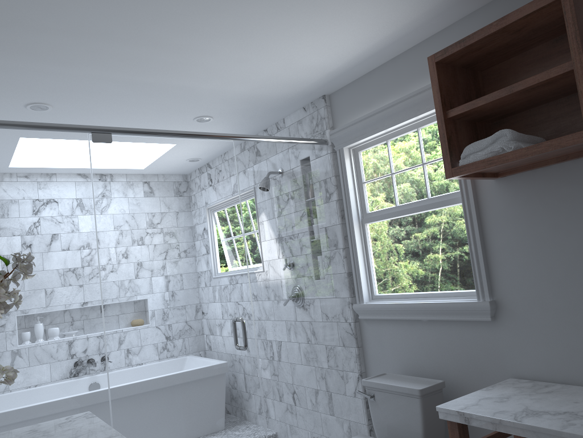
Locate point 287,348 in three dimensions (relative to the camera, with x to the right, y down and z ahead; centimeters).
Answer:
(-5, 150, 584)

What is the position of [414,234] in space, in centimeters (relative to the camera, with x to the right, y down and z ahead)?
(362, 45, 1490)

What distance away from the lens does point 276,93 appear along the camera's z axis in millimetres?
3298

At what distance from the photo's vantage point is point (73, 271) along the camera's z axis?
6421 millimetres

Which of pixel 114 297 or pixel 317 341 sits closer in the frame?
pixel 317 341

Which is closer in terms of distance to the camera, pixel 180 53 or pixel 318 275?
pixel 180 53

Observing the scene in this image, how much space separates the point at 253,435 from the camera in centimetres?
549

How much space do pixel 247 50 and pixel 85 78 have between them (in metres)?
0.89

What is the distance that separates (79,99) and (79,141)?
4760 mm

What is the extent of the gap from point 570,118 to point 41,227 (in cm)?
636

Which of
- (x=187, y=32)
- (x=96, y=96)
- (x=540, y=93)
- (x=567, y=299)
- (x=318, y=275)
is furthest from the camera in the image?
(x=318, y=275)

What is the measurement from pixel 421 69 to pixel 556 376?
168cm

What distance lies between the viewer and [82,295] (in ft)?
20.6

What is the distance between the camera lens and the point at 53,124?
2467 mm

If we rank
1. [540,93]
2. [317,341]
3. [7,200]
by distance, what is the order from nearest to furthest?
[540,93] → [317,341] → [7,200]

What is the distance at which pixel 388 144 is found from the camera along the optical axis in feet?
10.2

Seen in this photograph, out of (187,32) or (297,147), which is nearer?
(187,32)

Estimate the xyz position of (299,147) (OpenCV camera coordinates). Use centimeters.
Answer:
(11, -104, 743)

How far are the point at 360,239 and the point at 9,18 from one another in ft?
7.28

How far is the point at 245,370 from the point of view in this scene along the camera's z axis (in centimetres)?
604

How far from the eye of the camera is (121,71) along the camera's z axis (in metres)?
2.69

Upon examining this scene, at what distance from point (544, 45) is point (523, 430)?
1579mm

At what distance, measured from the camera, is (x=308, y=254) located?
6426mm
